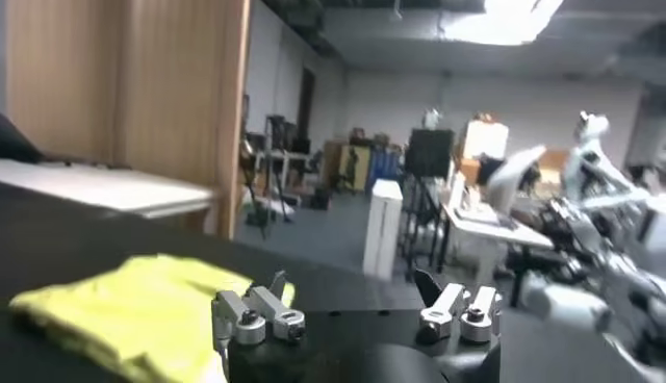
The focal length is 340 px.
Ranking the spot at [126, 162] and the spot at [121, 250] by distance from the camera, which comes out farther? the spot at [126, 162]
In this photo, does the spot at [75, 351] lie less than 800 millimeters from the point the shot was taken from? yes
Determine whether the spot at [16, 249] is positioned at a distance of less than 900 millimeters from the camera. yes
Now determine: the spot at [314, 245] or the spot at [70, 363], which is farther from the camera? the spot at [314, 245]
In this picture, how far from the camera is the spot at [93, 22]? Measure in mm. about 1913 millimeters
